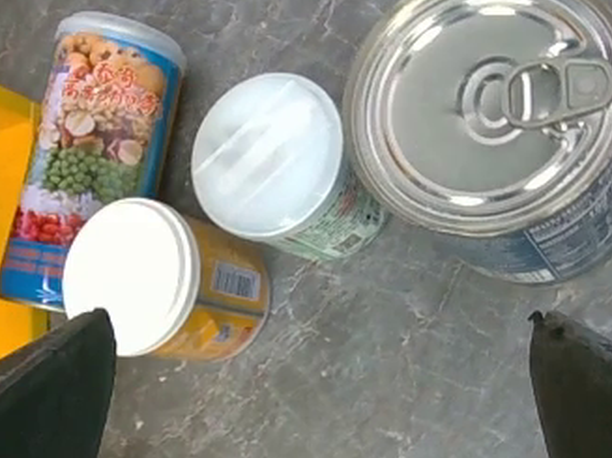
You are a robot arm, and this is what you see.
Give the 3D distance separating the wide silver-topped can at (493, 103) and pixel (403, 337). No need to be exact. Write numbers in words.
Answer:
fourteen centimetres
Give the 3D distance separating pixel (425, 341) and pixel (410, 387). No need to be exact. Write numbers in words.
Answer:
two centimetres
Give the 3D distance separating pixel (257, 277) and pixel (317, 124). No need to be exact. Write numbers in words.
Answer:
nine centimetres
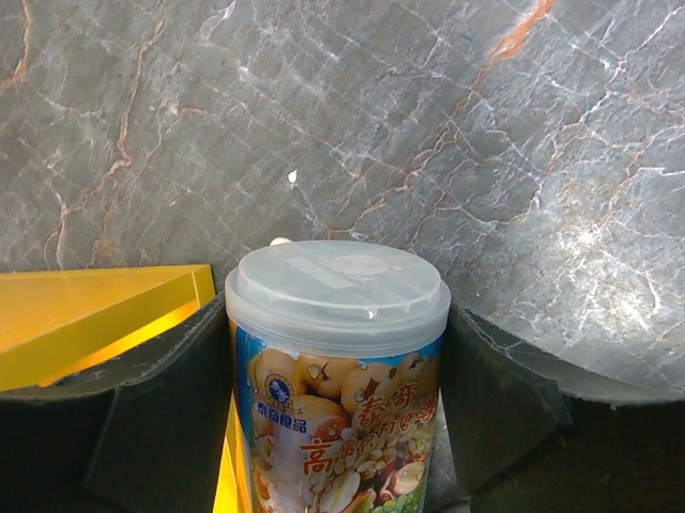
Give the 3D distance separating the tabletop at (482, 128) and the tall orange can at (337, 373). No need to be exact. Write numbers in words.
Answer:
nine centimetres
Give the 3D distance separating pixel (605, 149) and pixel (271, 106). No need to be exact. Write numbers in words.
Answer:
eleven centimetres
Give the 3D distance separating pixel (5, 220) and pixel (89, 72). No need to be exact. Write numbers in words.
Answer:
ten centimetres
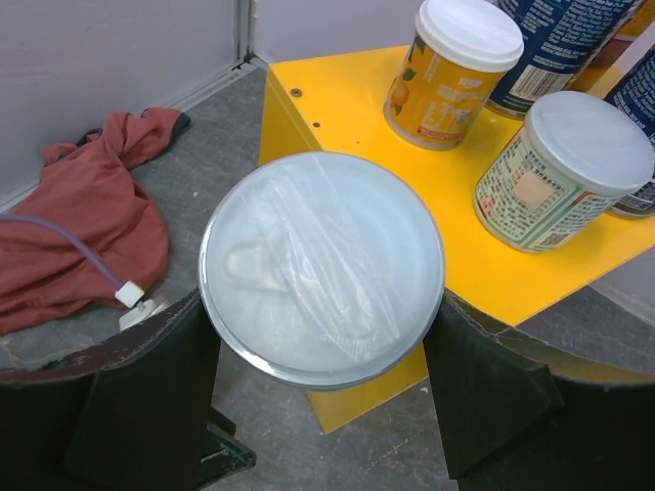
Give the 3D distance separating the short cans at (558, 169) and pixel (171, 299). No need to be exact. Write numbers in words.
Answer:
forty-nine centimetres
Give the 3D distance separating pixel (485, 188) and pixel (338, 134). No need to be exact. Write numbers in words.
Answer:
ten centimetres
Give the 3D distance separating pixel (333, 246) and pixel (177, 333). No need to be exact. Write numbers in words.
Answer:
five centimetres
